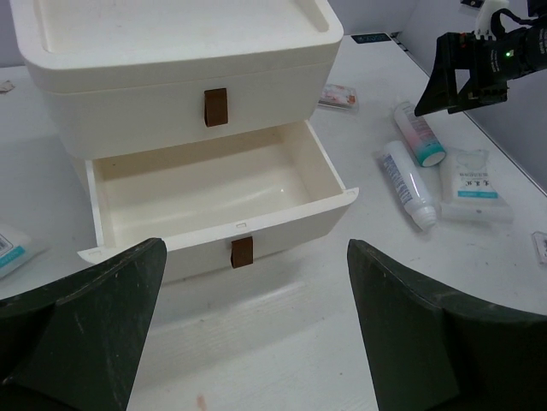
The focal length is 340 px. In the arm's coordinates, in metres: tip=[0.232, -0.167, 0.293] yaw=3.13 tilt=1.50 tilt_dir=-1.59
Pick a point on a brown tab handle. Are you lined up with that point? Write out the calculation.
Brown tab handle: pixel (215, 98)
Where the gripper would land, going straight down: (212, 364)
Gap right in the image: about -0.031 m
Gap up in the image: about 0.182 m
Image right, in the arm's axes = (cos(yaw), sin(yaw)) = (cos(3.13), sin(3.13)) = (-1.000, 0.012)
Image up, in the arm's axes = (-sin(yaw), cos(yaw)) = (-0.012, -1.000)
Move = gap right * image right + gap up * image up = -0.031 * (-1.000, 0.012) + 0.182 * (-0.012, -1.000) = (0.029, -0.182) m
Target = tip + move = (0.232, -0.167) + (0.029, -0.182) = (0.261, -0.349) m
Distance to move = sqrt(0.029^2 + (-0.182)^2) = 0.184 m
Lined up (within 0.02 m)? 0.184 >= 0.02, so no
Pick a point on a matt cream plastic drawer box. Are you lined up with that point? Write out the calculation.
Matt cream plastic drawer box: pixel (124, 72)
Where the gripper would land, going straight down: (212, 364)
Gap right in the image: about -0.099 m
Gap up in the image: about 0.154 m
Image right, in the arm's axes = (cos(yaw), sin(yaw)) = (cos(3.13), sin(3.13)) = (-1.000, 0.012)
Image up, in the arm's axes = (-sin(yaw), cos(yaw)) = (-0.012, -1.000)
Move = gap right * image right + gap up * image up = -0.099 * (-1.000, 0.012) + 0.154 * (-0.012, -1.000) = (0.097, -0.155) m
Target = tip + move = (0.232, -0.167) + (0.097, -0.155) = (0.329, -0.322) m
Distance to move = sqrt(0.097^2 + (-0.155)^2) = 0.183 m
Lined up (within 0.02 m)? 0.183 >= 0.02, so no
